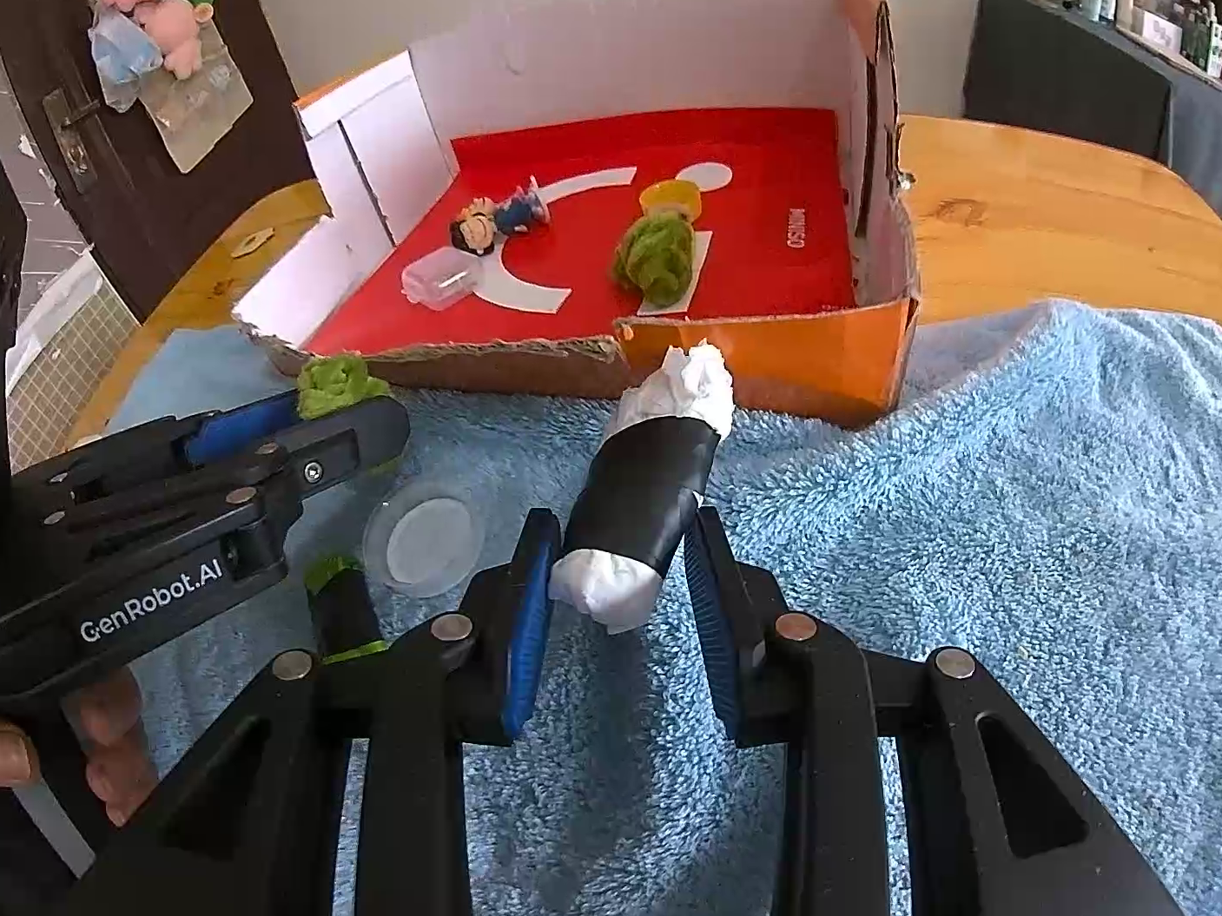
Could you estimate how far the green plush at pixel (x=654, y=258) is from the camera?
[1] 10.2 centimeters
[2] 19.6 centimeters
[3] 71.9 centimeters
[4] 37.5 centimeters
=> 2
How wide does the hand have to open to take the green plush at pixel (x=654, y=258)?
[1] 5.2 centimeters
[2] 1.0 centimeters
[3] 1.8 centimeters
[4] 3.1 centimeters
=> 4
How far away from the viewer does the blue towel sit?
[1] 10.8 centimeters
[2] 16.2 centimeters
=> 1
